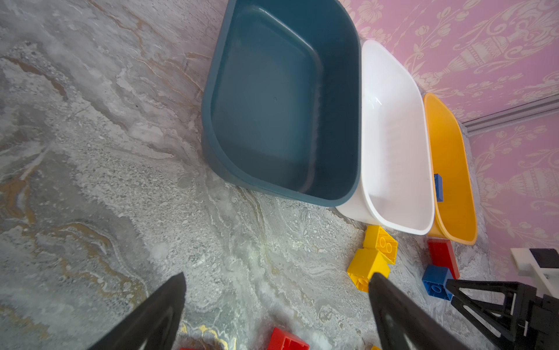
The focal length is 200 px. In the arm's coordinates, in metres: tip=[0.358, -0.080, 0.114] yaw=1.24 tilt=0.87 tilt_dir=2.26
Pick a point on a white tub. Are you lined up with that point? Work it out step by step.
White tub: pixel (391, 201)
Where the gripper would land, going straight down: (215, 257)
Gap right in the image ≈ 0.278 m
Gap up in the image ≈ 0.061 m
Image right, in the arm's axes = (cos(yaw), sin(yaw)) = (cos(1.24), sin(1.24)) = (0.325, 0.946)
Image up, in the arm's axes = (-sin(yaw), cos(yaw)) = (-0.946, 0.325)
Move = gap right × image right + gap up × image up = 0.278 × (0.325, 0.946) + 0.061 × (-0.946, 0.325) = (0.033, 0.283) m
New position = tip + move = (0.358, -0.080) + (0.033, 0.283) = (0.391, 0.203) m
Length of the move = √(0.033² + 0.283²) = 0.285 m
Lined up (within 0.02 m)? 0.285 ≥ 0.02, so no
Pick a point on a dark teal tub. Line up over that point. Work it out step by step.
Dark teal tub: pixel (282, 101)
Where the gripper would land, going straight down: (215, 257)
Gap right in the image ≈ 0.071 m
Gap up in the image ≈ 0.168 m
Image right, in the arm's axes = (cos(yaw), sin(yaw)) = (cos(1.24), sin(1.24)) = (0.325, 0.946)
Image up, in the arm's axes = (-sin(yaw), cos(yaw)) = (-0.946, 0.325)
Move = gap right × image right + gap up × image up = 0.071 × (0.325, 0.946) + 0.168 × (-0.946, 0.325) = (-0.136, 0.122) m
New position = tip + move = (0.358, -0.080) + (-0.136, 0.122) = (0.222, 0.042) m
Length of the move = √((-0.136)² + 0.122²) = 0.183 m
Lined up already (within 0.02 m)? 0.183 ≥ 0.02, so no
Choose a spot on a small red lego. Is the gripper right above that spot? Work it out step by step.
Small red lego: pixel (441, 252)
Where the gripper would land, going straight down: (215, 257)
Gap right in the image ≈ 0.415 m
Gap up in the image ≈ -0.022 m (measured parallel to the ground, though from here the point appears above the landing spot)
Image right, in the arm's axes = (cos(yaw), sin(yaw)) = (cos(1.24), sin(1.24)) = (0.325, 0.946)
Image up, in the arm's axes = (-sin(yaw), cos(yaw)) = (-0.946, 0.325)
Move = gap right × image right + gap up × image up = 0.415 × (0.325, 0.946) + (-0.022) × (-0.946, 0.325) = (0.156, 0.385) m
New position = tip + move = (0.358, -0.080) + (0.156, 0.385) = (0.514, 0.305) m
Length of the move = √(0.156² + 0.385²) = 0.415 m
Lined up (within 0.02 m)? 0.415 ≥ 0.02, so no
